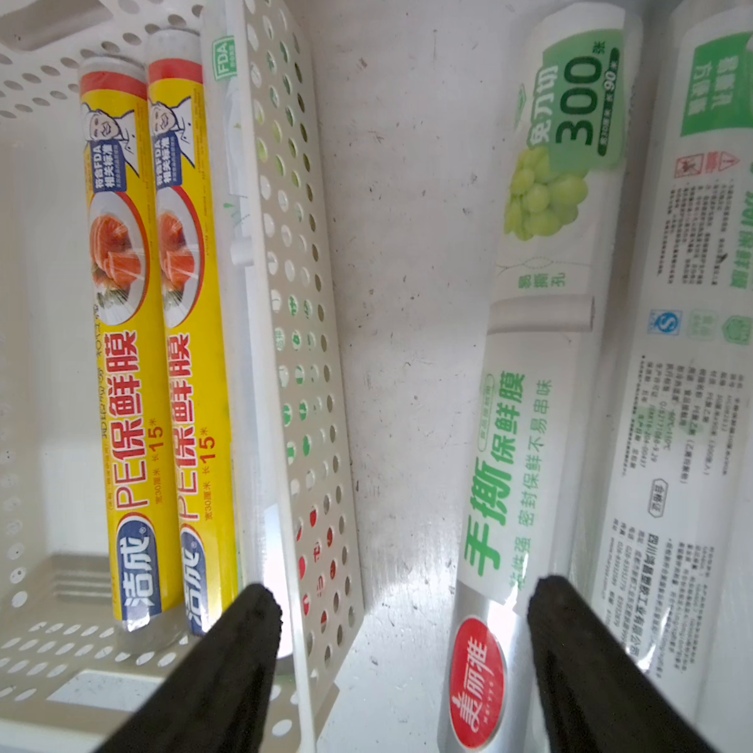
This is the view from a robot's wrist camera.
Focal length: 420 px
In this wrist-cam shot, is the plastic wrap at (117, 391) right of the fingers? Nope.
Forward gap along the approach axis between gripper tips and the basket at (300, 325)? Approx. 0.113m.
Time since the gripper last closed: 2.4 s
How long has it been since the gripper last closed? It has been 2.4 s since the gripper last closed.
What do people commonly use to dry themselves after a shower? A towel
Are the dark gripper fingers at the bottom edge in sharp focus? No, the gripper fingers look blurry.
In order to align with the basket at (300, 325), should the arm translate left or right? Hmm, left.
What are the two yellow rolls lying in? A white basket with holes
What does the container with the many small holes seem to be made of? It seems to be made of plastic.
